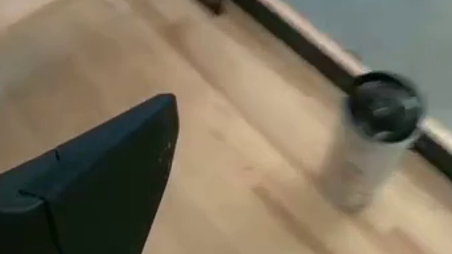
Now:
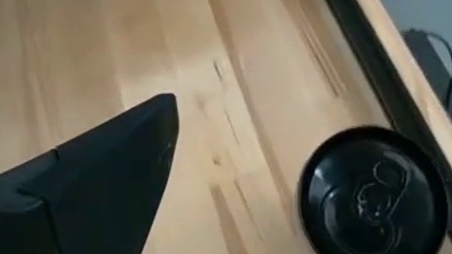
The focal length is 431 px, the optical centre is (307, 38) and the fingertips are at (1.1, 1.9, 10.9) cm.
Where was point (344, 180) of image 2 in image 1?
[356, 118]
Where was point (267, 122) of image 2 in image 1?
[271, 130]
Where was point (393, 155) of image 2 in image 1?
[383, 87]
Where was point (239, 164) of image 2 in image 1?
[264, 165]
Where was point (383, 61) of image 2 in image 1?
[331, 61]
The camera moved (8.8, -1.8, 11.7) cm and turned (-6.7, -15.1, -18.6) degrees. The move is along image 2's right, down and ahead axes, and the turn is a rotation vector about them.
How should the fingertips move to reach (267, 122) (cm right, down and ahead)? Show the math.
In image 1: (271, 130)
Lens distortion: small
Without the rotation = (271, 130) rotated by (6.7, 15.1, 18.6) degrees = (364, 82)
Parallax in x = 364 - 267 = 97 px
Pixels from centre = 364 - 307 = 57 px
Depth = (focal length * move right - pixels from centre * move ahead) / parallax = (431 * 8.8 - 57 * 11.7) / 97 = (3792.8 - 666.9) / 97 = 3125.9 / 97 = 32.2 cm
Right of the camera = (x - centre x) * depth / focal length = (267 - 307) * 32.2 / 431 = -3.0 cm
Down from the camera = (y - centre y) * depth / focal length = (122 - 38) * 32.2 / 431 = 6.3 cm
Offset = (right, down, depth) - fingertips = (-3.0, 6.3, 32.2) - (1.1, 1.9, 10.9) = (-4.1, 4.4, 21.3) cm
Is that point where the fingertips would close? no
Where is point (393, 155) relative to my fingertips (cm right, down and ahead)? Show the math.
In image 1: (383, 87)
Lens distortion: small
Without the rotation = (383, 87) rotated by (6.7, 15.1, 18.6) degrees = (492, 81)
Parallax in x = 492 - 393 = 99 px
Pixels from centre = 492 - 307 = 185 px
Depth = (focal length * move right - pixels from centre * move ahead) / parallax = (431 * 8.8 - 185 * 11.7) / 99 = (3792.8 - 2164.5) / 99 = 1628.3 / 99 = 16.4 cm
Right of the camera = (x - centre x) * depth / focal length = (393 - 307) * 16.4 / 431 = 3.3 cm
Down from the camera = (y - centre y) * depth / focal length = (155 - 38) * 16.4 / 431 = 4.5 cm
Offset = (right, down, depth) - fingertips = (3.3, 4.5, 16.4) - (1.1, 1.9, 10.9) = (2.2, 2.6, 5.5) cm
Is that point where the fingertips would close? no
